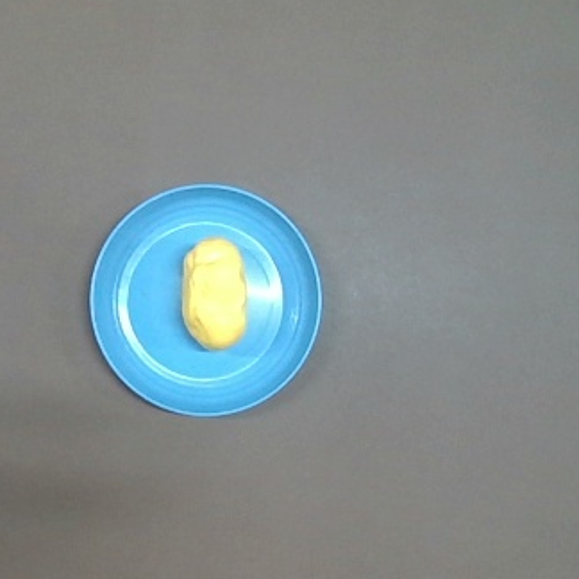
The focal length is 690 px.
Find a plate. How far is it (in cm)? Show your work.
Position in the image: (136, 306)
Edges: (141, 203), (270, 397)
Span in the image = sqrt((270 - 141)**2 + (397 - 203)**2) = 233 px
True span ~ 19.9 cm
Distance from the camera = focal length * true span / span in the image = 690 * 19.9 / 233 = 58.9 cm
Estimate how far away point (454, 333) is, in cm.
62.3
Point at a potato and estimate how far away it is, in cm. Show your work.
Position in the image: (213, 295)
Edges: (215, 238), (215, 349)
Span in the image = 349 - 238 = 111 px
True span ~ 9.1 cm
Distance from the camera = focal length * true span / span in the image = 690 * 9.1 / 111 = 56.6 cm
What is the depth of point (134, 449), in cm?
61.6
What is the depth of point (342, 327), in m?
0.619
